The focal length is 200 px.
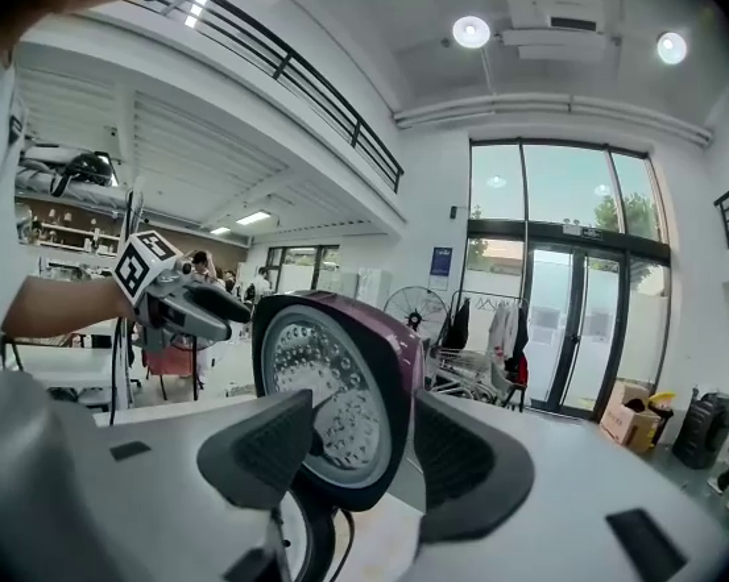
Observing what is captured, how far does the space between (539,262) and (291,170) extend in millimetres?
3633

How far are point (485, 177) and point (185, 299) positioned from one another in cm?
413.0

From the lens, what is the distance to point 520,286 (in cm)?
252.1

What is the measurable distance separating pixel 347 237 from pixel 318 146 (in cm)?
239.7

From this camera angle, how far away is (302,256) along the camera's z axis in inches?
201.92

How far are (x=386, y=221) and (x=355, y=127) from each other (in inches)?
58.58

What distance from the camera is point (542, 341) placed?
2272 mm

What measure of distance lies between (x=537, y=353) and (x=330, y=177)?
3602 mm

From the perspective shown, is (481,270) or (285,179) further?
(481,270)

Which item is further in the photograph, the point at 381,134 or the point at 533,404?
the point at 381,134

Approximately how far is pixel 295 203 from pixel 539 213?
4.077m

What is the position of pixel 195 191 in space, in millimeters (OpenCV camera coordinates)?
(-3186, -1920, 2878)

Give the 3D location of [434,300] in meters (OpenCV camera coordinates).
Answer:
(1.073, 0.148, 2.965)

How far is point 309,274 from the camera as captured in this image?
194.19 inches

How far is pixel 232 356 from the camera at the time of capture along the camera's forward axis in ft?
10.196

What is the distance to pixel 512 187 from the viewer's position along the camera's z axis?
8.775ft

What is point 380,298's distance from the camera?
324.9cm

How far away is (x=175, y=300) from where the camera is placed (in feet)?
0.648

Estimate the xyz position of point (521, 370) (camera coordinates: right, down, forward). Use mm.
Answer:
(1994, 996, 2045)

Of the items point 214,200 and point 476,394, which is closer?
point 476,394

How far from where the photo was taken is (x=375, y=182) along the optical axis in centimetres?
246.4
